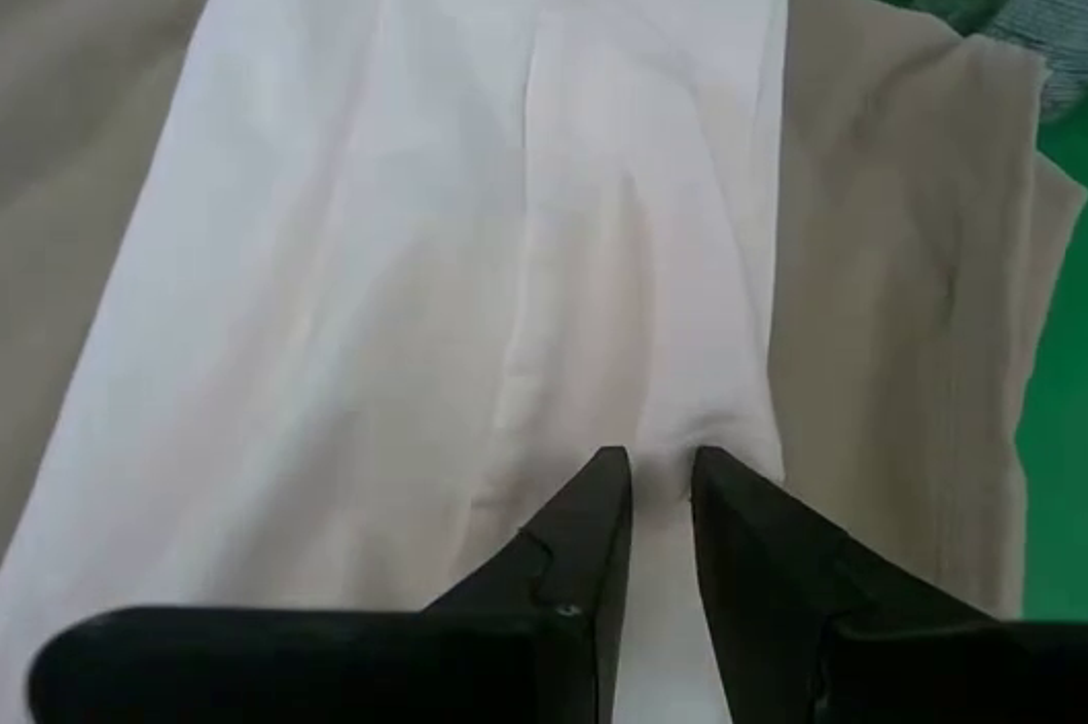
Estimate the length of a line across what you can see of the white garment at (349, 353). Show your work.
Actual span: about 12.5 cm
Endpoints: (83, 353), (766, 353)
Span in the image = 766 - 83 = 683 px
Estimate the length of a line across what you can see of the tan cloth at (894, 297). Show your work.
Actual span: about 5.4 cm
Endpoints: (779, 290), (1046, 307)
Span in the image = sqrt((1046 - 779)^2 + (307 - 290)^2) = 268 px
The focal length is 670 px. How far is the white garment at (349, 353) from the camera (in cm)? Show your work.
Depth = focal length * actual span / span in the image = 670 * 12.5 / 683 = 12.3 cm
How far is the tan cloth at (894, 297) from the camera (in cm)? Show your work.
Depth = focal length * actual span / span in the image = 670 * 5.4 / 268 = 13.5 cm
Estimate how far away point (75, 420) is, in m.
0.114
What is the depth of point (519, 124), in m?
0.142
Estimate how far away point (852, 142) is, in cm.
15.7
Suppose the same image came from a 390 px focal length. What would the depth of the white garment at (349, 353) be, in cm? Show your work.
Depth = focal length * actual span / span in the image = 390 * 12.5 / 683 = 7.1 cm
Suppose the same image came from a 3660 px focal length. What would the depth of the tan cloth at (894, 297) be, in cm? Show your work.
Depth = focal length * actual span / span in the image = 3660 * 5.4 / 268 = 73.7 cm
